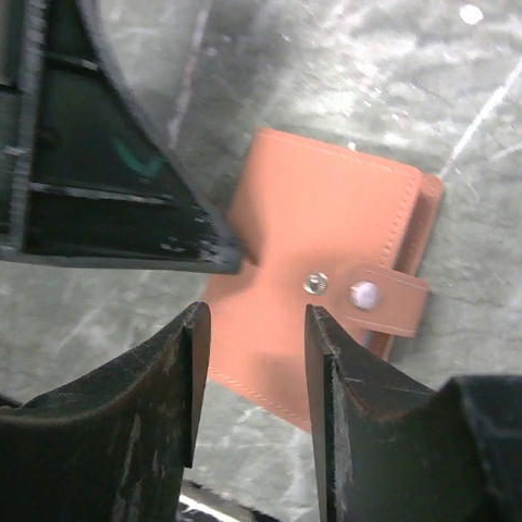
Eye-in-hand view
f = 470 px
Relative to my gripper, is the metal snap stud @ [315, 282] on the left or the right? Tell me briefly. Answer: The answer is right.
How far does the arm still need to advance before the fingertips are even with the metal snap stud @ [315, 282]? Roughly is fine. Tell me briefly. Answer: 30 mm more.
